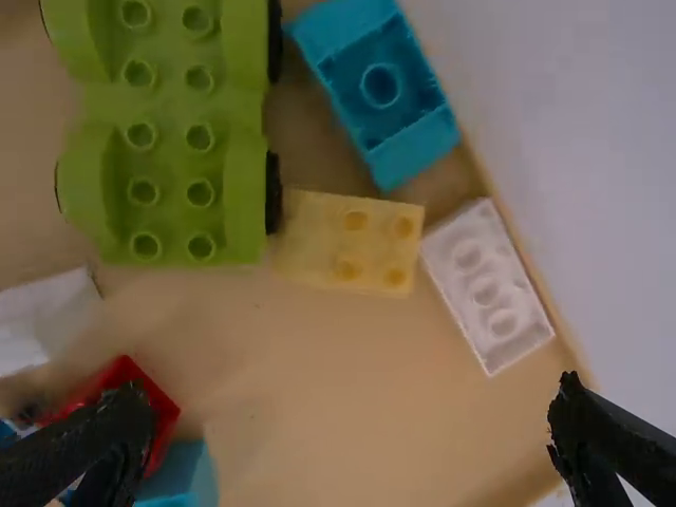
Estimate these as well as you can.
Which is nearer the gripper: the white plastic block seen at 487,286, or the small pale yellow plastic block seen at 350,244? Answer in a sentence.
In the comparison of the white plastic block seen at 487,286 and the small pale yellow plastic block seen at 350,244, the gripper's nearest is the small pale yellow plastic block.
